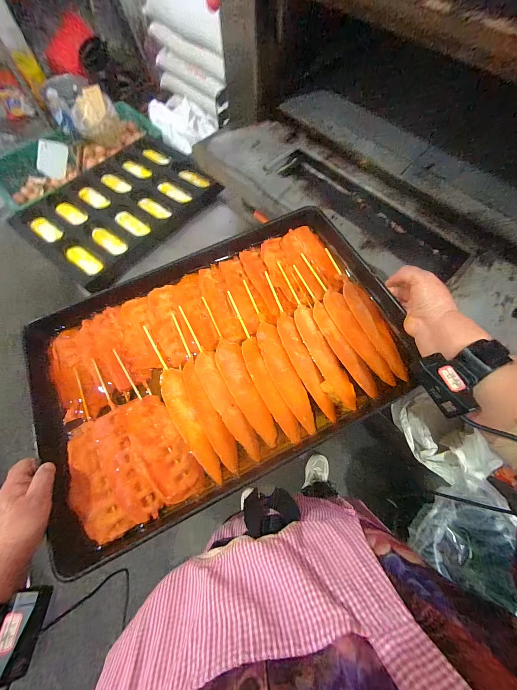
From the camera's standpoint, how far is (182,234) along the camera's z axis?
2.851 ft

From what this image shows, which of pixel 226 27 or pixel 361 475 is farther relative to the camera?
pixel 361 475

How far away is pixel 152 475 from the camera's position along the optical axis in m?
0.38

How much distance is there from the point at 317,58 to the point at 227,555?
1085 mm

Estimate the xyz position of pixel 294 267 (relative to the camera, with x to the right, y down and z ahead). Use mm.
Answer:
(71, -153, 517)

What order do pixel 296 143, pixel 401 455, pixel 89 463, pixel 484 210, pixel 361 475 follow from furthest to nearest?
pixel 361 475 → pixel 401 455 → pixel 296 143 → pixel 484 210 → pixel 89 463

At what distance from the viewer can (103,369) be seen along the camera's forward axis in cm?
45.7

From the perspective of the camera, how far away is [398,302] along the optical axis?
0.45m

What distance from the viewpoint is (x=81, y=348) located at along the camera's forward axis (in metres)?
0.48

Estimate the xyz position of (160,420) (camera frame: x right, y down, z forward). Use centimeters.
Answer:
(-15.6, 11.9, 41.6)

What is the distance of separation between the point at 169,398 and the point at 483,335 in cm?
43.4

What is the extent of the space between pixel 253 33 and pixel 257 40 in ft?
0.05

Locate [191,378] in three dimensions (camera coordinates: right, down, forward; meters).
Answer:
(-0.112, 0.056, 0.436)

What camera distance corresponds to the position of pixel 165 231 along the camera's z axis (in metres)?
0.87

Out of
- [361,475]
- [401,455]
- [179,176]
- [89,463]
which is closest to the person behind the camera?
[89,463]

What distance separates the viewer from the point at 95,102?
42.42 inches

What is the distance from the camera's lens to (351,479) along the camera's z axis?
1.25 m

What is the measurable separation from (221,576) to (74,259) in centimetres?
92.8

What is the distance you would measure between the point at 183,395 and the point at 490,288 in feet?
2.16

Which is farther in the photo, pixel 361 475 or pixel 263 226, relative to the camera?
pixel 361 475

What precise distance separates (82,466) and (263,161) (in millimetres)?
802

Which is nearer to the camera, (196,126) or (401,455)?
(401,455)

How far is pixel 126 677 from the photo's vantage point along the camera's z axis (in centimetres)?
20.3
